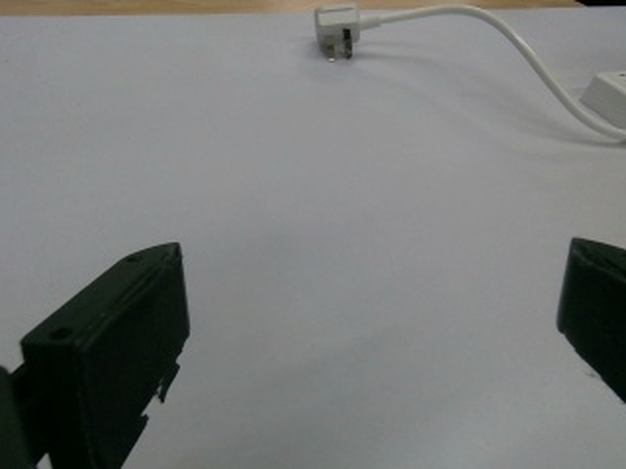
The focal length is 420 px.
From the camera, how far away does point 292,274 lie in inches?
7.41

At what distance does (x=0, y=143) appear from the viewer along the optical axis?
8.88 inches

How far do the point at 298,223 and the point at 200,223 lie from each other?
47mm

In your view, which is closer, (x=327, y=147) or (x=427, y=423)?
(x=427, y=423)

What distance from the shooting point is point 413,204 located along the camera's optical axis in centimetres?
23.1

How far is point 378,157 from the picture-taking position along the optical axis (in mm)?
258

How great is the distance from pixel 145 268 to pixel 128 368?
18 mm

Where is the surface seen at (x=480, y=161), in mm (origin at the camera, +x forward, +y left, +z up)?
(268, -108, 47)

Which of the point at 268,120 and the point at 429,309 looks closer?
the point at 429,309

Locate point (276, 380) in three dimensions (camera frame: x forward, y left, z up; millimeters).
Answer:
(154, 13, -53)

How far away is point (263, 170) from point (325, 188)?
3.6 centimetres

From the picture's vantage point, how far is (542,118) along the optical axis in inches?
12.56

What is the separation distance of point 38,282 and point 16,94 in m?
0.15

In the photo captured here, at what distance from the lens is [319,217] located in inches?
8.47

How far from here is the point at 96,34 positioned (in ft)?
1.06

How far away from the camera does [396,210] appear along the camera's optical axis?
22.6 centimetres

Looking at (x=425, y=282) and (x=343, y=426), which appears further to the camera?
(x=425, y=282)
